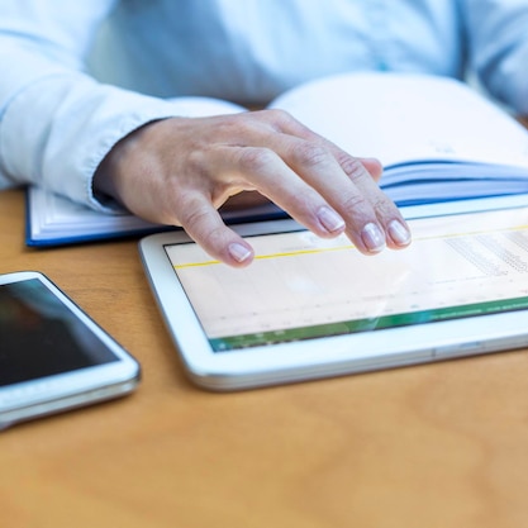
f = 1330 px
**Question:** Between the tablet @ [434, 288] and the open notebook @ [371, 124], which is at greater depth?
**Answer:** open notebook

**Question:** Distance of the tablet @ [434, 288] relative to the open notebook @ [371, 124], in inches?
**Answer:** 6.4

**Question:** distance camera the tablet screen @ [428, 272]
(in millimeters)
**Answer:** 549

